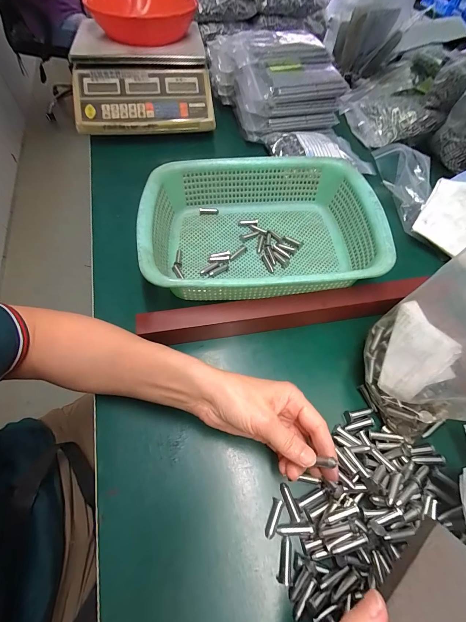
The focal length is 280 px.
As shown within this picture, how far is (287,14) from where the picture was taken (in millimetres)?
722

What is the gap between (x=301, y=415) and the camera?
0.797 ft

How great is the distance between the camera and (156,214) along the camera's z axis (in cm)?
36.9

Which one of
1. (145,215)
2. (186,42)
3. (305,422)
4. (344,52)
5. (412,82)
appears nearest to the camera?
(305,422)

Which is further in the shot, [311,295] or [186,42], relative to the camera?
[186,42]

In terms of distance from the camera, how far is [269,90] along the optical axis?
1.627 feet

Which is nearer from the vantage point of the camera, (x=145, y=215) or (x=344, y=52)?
(x=145, y=215)

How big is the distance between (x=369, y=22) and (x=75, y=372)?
0.919m

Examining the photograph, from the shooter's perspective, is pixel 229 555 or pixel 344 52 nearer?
pixel 229 555

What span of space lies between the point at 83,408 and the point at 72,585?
8.78 inches

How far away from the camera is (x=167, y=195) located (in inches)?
15.99

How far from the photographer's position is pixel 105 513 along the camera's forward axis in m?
0.254

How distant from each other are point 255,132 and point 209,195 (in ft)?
0.722

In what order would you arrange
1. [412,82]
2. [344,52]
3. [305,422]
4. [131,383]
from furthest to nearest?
[344,52], [412,82], [131,383], [305,422]

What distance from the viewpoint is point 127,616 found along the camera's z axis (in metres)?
0.221

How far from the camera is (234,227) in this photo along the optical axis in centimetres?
44.2

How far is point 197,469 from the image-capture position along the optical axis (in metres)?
0.275

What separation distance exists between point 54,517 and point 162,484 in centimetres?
19.1

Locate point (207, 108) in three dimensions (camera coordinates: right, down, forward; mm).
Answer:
(-48, -392, 540)

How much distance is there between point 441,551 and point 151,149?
0.666 meters

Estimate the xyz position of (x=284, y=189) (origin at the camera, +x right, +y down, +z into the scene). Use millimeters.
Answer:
(81, -190, 438)

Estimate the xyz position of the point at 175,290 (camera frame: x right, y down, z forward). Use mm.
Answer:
(-69, -25, 345)

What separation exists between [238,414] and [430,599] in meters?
0.152
